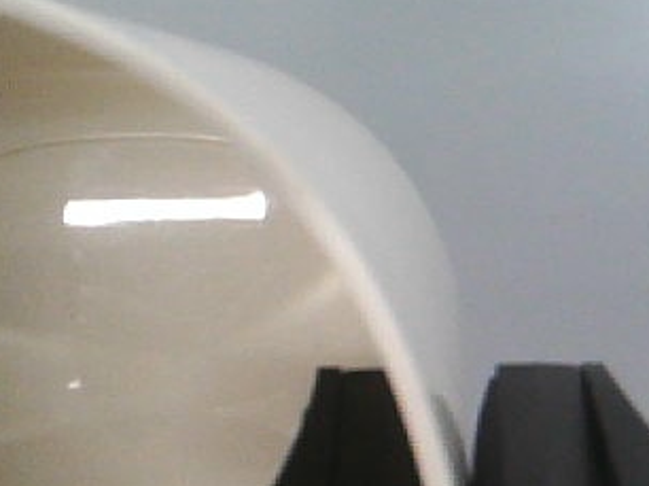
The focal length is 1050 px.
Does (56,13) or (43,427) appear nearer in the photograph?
(56,13)

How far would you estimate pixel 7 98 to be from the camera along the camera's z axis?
15.5 centimetres

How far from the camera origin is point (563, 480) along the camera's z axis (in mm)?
92

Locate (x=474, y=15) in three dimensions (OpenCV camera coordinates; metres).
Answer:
(0.196, -0.300, 1.361)

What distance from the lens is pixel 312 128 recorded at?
12.5cm

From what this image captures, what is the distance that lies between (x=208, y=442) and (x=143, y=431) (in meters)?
0.01

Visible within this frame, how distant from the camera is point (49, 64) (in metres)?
0.15

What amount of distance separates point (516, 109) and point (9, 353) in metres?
1.16

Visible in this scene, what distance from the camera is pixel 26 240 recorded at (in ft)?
0.55

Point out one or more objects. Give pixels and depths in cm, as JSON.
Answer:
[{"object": "white bin", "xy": [58, 317], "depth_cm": 17.0}]

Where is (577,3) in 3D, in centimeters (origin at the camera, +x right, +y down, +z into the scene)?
(33.4, -31.8, 135.1)

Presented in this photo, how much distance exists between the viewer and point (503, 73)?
1.32 metres

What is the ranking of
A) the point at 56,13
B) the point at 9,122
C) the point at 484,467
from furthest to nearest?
the point at 9,122, the point at 56,13, the point at 484,467

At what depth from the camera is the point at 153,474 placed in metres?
0.17

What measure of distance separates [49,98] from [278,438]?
60 millimetres

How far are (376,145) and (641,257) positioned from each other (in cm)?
36.3

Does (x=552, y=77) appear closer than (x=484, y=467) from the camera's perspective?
No

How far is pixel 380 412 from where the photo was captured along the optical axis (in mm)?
103
